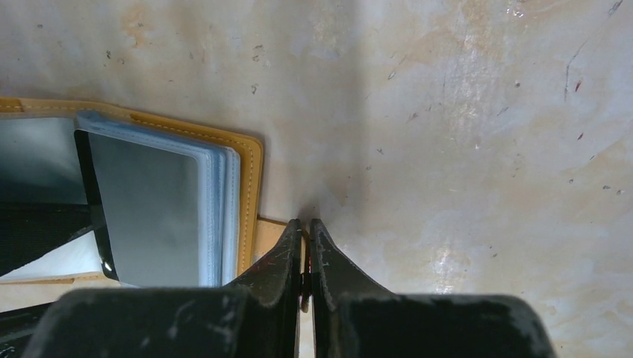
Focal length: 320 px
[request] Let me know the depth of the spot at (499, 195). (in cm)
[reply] 13.0 centimetres
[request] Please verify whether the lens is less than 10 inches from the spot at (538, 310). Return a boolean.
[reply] True
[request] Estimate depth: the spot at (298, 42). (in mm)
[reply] 115 millimetres
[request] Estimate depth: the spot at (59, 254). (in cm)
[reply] 16.5 centimetres
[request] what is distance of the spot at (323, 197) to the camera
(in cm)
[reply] 14.3 centimetres
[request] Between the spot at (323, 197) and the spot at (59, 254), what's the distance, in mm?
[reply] 141 millimetres
